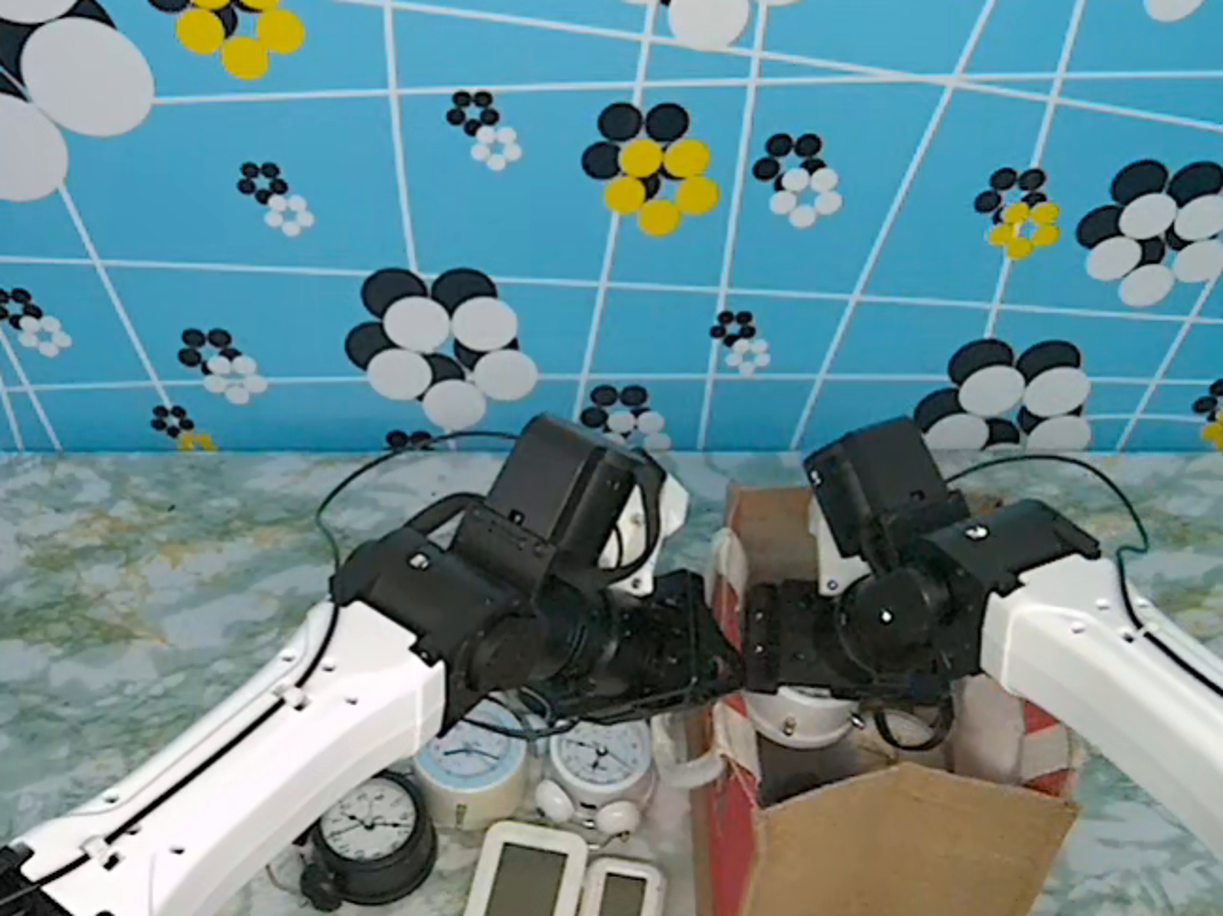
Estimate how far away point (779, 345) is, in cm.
118.5
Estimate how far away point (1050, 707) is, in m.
0.624
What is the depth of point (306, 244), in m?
1.096
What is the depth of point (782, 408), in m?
1.237
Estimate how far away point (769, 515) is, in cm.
90.3
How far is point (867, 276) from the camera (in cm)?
112.6
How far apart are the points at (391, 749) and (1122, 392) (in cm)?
90.2
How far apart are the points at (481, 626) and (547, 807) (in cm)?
41.0
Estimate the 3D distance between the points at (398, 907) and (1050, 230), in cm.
72.2
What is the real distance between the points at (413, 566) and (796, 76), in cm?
57.9
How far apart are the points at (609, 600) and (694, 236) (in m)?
0.495
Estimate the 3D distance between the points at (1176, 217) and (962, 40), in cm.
24.3
